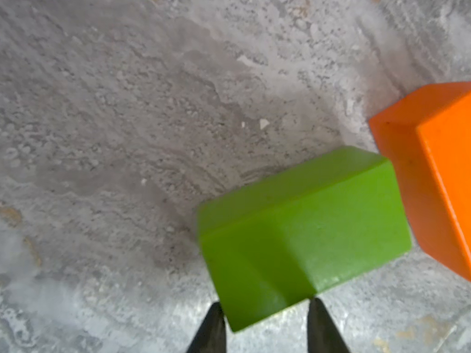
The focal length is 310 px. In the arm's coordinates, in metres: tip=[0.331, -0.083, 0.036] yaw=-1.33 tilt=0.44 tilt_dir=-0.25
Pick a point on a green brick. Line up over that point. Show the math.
Green brick: pixel (300, 230)
Where the gripper would land: (266, 311)
Gap right in the image: about 0.009 m
Gap up in the image: about 0.027 m
Image right, in the arm's axes = (cos(yaw), sin(yaw)) = (cos(-1.33), sin(-1.33)) = (0.238, -0.971)
Image up, in the arm's axes = (-sin(yaw), cos(yaw)) = (0.971, 0.238)
Move = gap right * image right + gap up * image up = 0.009 * (0.238, -0.971) + 0.027 * (0.971, 0.238) = (0.028, -0.002) m
Target = tip + move = (0.331, -0.083) + (0.028, -0.002) = (0.359, -0.085) m
Length of the move = sqrt(0.028^2 + (-0.002)^2) = 0.028 m
Lined up already (within 0.02 m)? 0.028 >= 0.02, so no
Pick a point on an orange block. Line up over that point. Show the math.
Orange block: pixel (441, 133)
Where the gripper would land: (266, 311)
Gap right in the image: about 0.053 m
Gap up in the image: about 0.052 m
Image right, in the arm's axes = (cos(yaw), sin(yaw)) = (cos(-1.33), sin(-1.33)) = (0.238, -0.971)
Image up, in the arm's axes = (-sin(yaw), cos(yaw)) = (0.971, 0.238)
Move = gap right * image right + gap up * image up = 0.053 * (0.238, -0.971) + 0.052 * (0.971, 0.238) = (0.063, -0.039) m
Target = tip + move = (0.331, -0.083) + (0.063, -0.039) = (0.394, -0.122) m
Length of the move = sqrt(0.063^2 + (-0.039)^2) = 0.074 m
Lined up already (within 0.02 m)? 0.074 >= 0.02, so no
